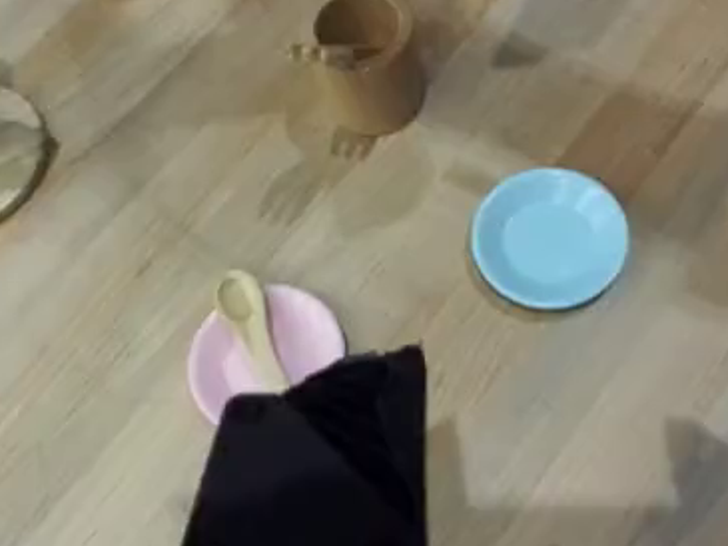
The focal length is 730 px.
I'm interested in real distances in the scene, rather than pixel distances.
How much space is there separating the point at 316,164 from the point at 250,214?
47mm

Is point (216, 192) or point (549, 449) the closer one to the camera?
point (549, 449)

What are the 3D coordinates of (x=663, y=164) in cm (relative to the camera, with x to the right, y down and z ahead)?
(16.2, -5.9, 38.4)

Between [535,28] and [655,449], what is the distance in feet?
0.829

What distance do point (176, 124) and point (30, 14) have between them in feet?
0.463

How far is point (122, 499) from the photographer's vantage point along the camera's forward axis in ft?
1.186

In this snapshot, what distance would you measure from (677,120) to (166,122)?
294mm

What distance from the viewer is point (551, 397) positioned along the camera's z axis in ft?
1.131

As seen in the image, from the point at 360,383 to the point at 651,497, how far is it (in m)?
0.225

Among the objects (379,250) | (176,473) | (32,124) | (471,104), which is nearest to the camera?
(176,473)

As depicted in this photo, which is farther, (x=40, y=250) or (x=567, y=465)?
(x=40, y=250)

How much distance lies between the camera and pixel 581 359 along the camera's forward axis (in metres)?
0.350

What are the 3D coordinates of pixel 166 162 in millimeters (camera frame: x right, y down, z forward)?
(-113, -64, 437)

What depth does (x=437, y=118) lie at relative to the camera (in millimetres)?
419

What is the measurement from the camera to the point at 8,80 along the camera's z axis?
18.91 inches

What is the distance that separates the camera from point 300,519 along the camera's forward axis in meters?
0.113

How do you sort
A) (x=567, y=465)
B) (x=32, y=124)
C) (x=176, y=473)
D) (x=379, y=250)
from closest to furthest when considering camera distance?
(x=567, y=465), (x=176, y=473), (x=379, y=250), (x=32, y=124)

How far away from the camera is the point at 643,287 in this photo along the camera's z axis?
359 mm

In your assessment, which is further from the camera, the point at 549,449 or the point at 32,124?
the point at 32,124

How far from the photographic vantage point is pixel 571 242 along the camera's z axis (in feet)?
1.218

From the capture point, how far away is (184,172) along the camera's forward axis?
1.417 feet

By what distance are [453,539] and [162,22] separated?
359mm

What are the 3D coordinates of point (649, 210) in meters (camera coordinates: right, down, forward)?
(0.151, -0.033, 0.375)
